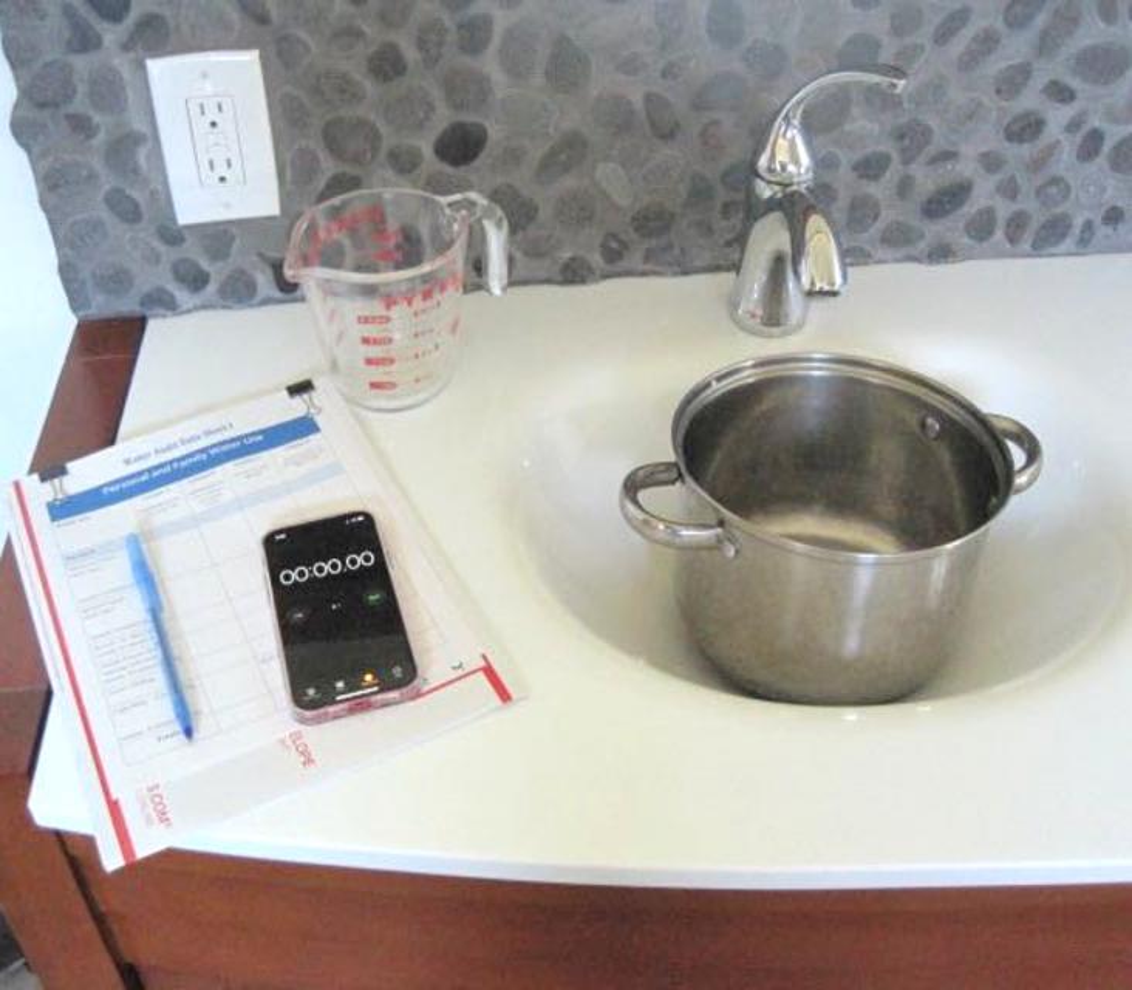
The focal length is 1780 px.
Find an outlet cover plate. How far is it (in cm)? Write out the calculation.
Pixel: (215, 135)
Edge pixels: (195, 53), (234, 218)
Span in the image = sqrt((234 - 195)^2 + (218 - 53)^2) = 170 px
Physical span ≈ 11.5 cm
Distance = focal length * physical span / span in the image = 1780 * 11.5 / 170 = 120.4 cm
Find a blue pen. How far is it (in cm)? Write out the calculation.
Pixel: (160, 630)
Edge pixels: (132, 532), (190, 738)
Span in the image = sqrt((190 - 132)^2 + (738 - 532)^2) = 214 px
Physical span ≈ 12.9 cm
Distance = focal length * physical span / span in the image = 1780 * 12.9 / 214 = 107.3 cm
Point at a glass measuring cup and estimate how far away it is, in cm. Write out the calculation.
Pixel: (392, 286)
Edge pixels: (361, 404), (416, 192)
Span in the image = sqrt((416 - 361)^2 + (404 - 192)^2) = 219 px
Physical span ≈ 14.8 cm
Distance = focal length * physical span / span in the image = 1780 * 14.8 / 219 = 120.3 cm
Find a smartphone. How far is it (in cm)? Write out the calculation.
Pixel: (337, 617)
Edge pixels: (316, 520), (358, 710)
Span in the image = sqrt((358 - 316)^2 + (710 - 520)^2) = 195 px
Physical span ≈ 11.5 cm
Distance = focal length * physical span / span in the image = 1780 * 11.5 / 195 = 105.0 cm
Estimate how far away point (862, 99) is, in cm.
126.9
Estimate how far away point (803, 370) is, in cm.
121.0
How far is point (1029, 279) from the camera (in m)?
1.34
